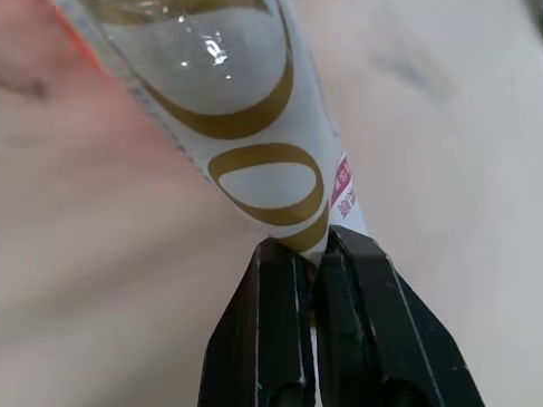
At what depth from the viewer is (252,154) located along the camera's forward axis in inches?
2.42

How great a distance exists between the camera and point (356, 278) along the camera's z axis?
6.9 cm

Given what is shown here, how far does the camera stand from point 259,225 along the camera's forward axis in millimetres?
73

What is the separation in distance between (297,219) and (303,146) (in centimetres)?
1.3

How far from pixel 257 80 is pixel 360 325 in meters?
0.037

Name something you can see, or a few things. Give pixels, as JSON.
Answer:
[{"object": "small red label", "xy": [342, 181]}]

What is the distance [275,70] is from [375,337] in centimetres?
3.9

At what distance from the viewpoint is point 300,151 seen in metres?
0.064

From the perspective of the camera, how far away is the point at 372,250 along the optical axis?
2.96 inches

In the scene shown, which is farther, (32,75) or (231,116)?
(32,75)

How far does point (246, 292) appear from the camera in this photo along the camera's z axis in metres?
0.069

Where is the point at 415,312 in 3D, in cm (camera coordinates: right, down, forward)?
(2.1, 1.6, 6.5)

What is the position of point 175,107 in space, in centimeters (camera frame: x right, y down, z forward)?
(-1.3, -1.3, 5.7)

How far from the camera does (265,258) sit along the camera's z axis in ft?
0.241

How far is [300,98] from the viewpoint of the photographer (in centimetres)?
6.2
